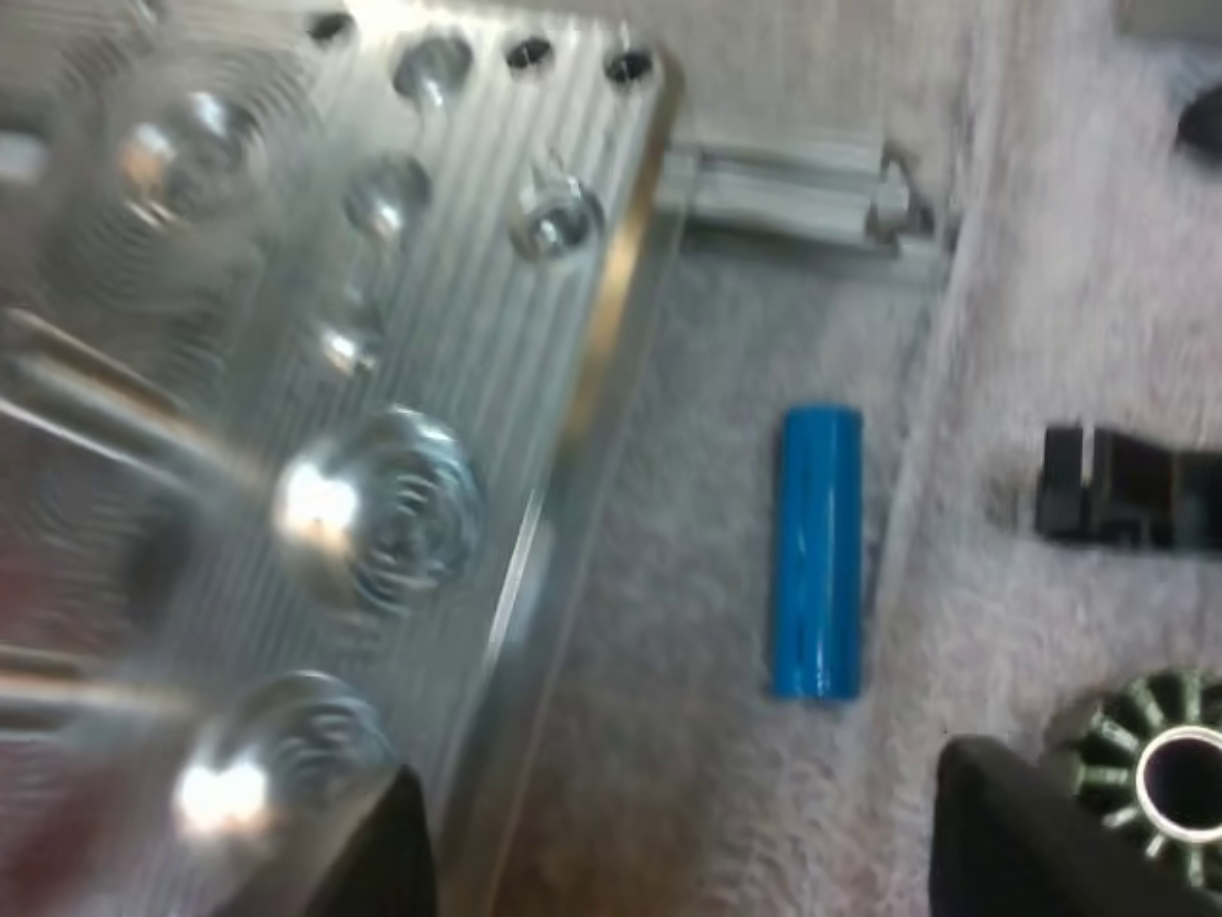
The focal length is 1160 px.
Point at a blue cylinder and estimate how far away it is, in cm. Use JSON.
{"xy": [816, 640], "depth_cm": 23.7}
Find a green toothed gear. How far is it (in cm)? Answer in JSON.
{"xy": [1135, 749], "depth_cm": 19.8}
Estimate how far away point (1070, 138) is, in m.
0.269
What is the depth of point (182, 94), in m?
0.242
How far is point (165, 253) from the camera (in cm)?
23.2
